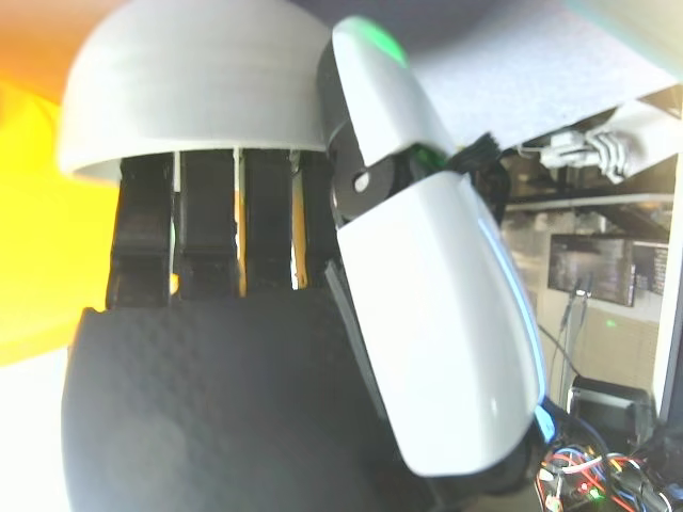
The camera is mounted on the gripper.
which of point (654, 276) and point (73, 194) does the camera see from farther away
That's point (654, 276).

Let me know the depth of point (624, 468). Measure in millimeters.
The depth is 318 mm.

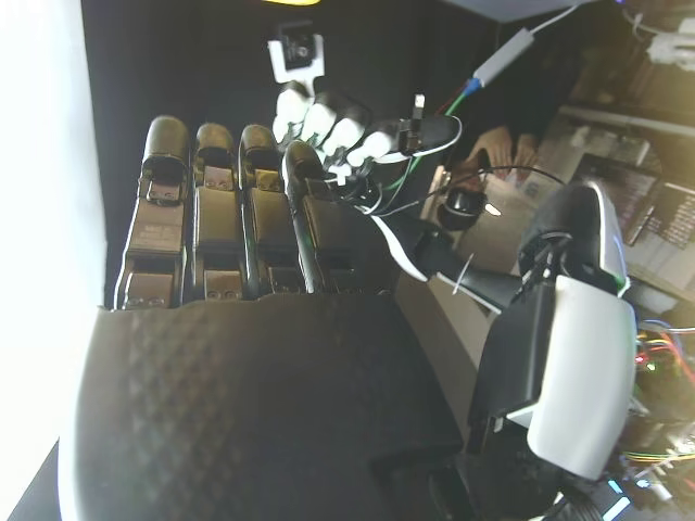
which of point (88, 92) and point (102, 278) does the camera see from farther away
That's point (102, 278).

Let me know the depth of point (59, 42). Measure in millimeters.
The depth is 321 mm.

